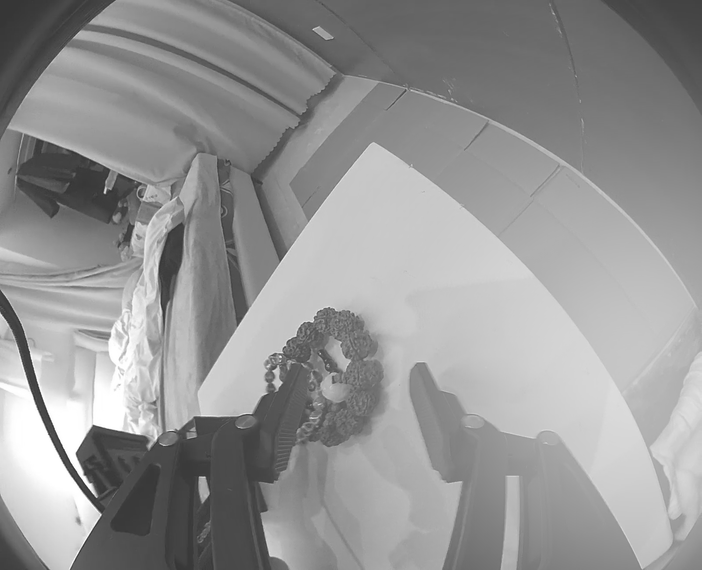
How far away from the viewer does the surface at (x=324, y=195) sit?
About 991mm.
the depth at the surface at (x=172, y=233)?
Around 678mm.
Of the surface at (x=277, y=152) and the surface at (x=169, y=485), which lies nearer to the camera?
The nearer one is the surface at (x=169, y=485).
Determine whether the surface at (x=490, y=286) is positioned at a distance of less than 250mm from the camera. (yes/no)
yes
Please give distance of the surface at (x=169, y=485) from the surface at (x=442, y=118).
I get 953mm.
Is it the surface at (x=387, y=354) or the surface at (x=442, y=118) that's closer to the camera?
The surface at (x=387, y=354), it seems.
